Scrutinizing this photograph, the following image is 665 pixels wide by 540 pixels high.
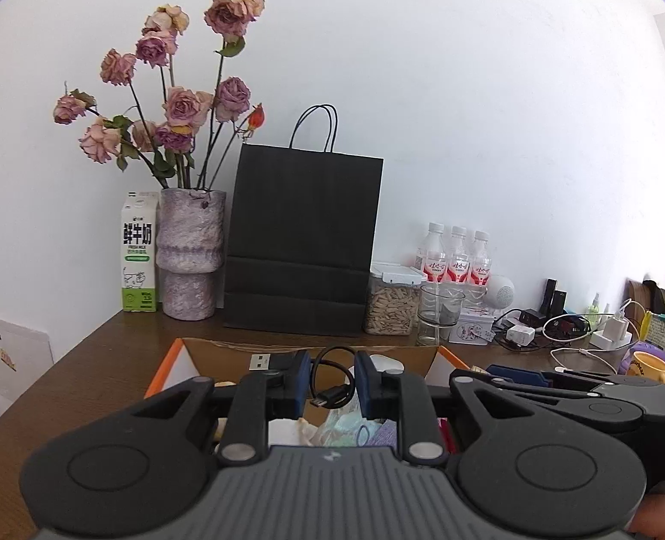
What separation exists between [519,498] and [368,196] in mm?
525

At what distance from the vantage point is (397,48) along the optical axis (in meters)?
0.586

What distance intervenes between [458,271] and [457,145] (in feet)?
0.936

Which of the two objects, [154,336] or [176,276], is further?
[176,276]

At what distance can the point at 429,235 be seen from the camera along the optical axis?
652 millimetres

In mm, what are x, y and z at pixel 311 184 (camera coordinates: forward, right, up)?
(533, -37, 146)

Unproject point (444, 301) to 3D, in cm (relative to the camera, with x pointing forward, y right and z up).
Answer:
(58.3, 21.4, -5.9)

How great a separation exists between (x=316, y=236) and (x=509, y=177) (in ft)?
1.675

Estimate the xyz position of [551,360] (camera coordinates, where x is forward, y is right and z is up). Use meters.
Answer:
(0.529, 0.453, -0.183)

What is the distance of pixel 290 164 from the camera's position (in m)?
0.527

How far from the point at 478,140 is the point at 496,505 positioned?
769mm

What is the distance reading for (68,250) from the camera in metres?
0.580

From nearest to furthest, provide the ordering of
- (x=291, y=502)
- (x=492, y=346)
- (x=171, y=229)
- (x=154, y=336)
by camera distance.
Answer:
1. (x=291, y=502)
2. (x=154, y=336)
3. (x=171, y=229)
4. (x=492, y=346)

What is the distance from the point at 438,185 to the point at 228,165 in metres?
0.443

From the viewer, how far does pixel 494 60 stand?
0.611 meters

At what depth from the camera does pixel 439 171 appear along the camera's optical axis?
65.6cm

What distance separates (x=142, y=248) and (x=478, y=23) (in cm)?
95.5

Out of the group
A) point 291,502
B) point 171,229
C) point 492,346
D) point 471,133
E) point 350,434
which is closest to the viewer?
point 291,502

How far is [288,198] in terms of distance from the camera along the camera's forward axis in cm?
53.2

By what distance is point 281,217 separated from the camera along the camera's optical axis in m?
0.535

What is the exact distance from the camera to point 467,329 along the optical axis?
0.589 meters

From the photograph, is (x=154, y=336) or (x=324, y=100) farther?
(x=324, y=100)

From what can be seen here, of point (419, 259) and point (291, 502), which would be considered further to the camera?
point (419, 259)
